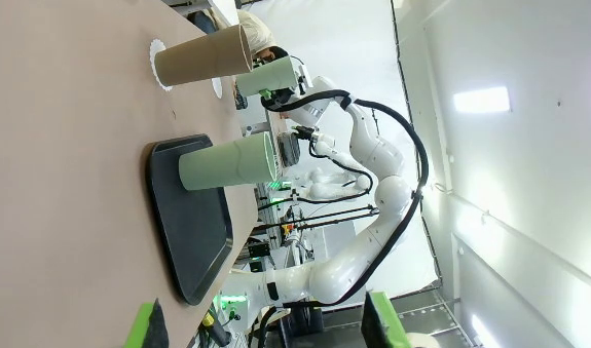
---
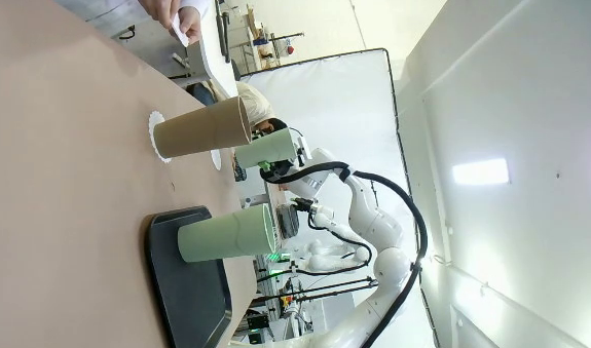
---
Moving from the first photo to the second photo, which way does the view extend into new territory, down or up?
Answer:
up
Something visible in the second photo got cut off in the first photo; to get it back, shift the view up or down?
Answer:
up
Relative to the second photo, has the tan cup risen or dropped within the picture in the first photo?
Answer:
risen
